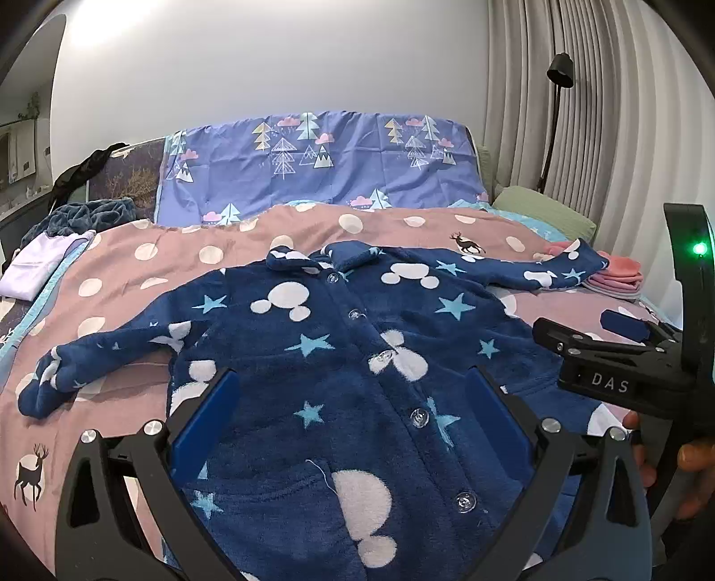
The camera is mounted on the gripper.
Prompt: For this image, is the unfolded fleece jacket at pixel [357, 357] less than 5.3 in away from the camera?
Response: no

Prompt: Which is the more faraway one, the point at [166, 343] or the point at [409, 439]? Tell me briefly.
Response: The point at [166, 343] is farther.

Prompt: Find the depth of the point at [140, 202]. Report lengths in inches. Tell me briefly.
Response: The point at [140, 202] sits about 34.4 in away.

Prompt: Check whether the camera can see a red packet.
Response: no

